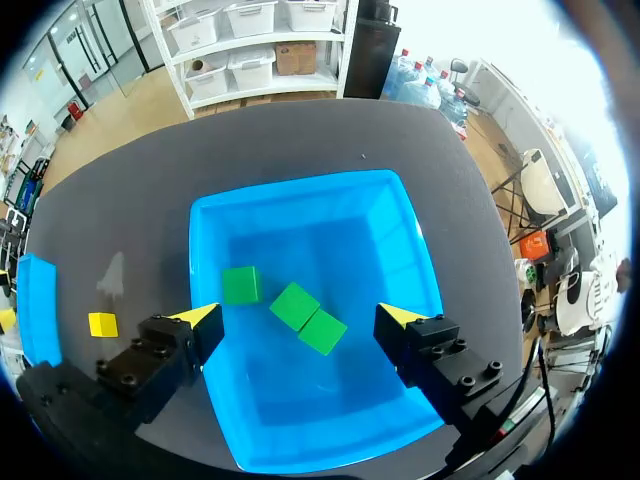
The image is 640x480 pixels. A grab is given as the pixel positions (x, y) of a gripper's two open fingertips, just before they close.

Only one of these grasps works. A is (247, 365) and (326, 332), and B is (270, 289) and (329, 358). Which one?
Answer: B

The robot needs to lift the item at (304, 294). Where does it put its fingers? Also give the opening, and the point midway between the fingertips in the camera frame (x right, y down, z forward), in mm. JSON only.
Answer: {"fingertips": [[288, 338], [327, 296]], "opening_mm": 53, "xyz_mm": [1, 75, 178]}

